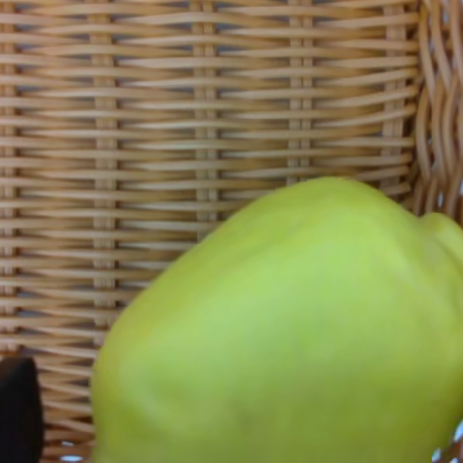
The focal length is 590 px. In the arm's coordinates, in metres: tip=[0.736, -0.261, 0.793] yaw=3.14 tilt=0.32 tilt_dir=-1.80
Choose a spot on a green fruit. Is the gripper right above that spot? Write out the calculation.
Green fruit: pixel (320, 333)
Spot straight below the gripper: (265, 383)
Gap right in the image ≈ 0.007 m
Gap up in the image ≈ 0.015 m
Image right, in the arm's axes = (cos(yaw), sin(yaw)) = (cos(3.14), sin(3.14)) = (-1.000, 0.002)
Image up, in the arm's axes = (-sin(yaw), cos(yaw)) = (-0.002, -1.000)
Move = gap right * image right + gap up * image up = 0.007 * (-1.000, 0.002) + 0.015 * (-0.002, -1.000) = (-0.007, -0.015) m
Target = tip + move = (0.736, -0.261) + (-0.007, -0.015) = (0.729, -0.276) m
Distance to move = sqrt((-0.007)^2 + (-0.015)^2) = 0.017 m
Lined up (within 0.02 m)? 0.017 < 0.02, so yes
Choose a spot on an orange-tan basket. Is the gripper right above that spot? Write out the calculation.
Orange-tan basket: pixel (105, 125)
Spot straight below the gripper: (265, 383)
Gap right in the image ≈ -0.037 m
Gap up in the image ≈ 0.056 m
Image right, in the arm's axes = (cos(yaw), sin(yaw)) = (cos(3.14), sin(3.14)) = (-1.000, 0.002)
Image up, in the arm's axes = (-sin(yaw), cos(yaw)) = (-0.002, -1.000)
Move = gap right * image right + gap up * image up = -0.037 * (-1.000, 0.002) + 0.056 * (-0.002, -1.000) = (0.037, -0.056) m
Target = tip + move = (0.736, -0.261) + (0.037, -0.056) = (0.773, -0.317) m
Distance to move = sqrt(0.037^2 + (-0.056)^2) = 0.067 m
Lined up (within 0.02 m)? 0.067 >= 0.02, so no
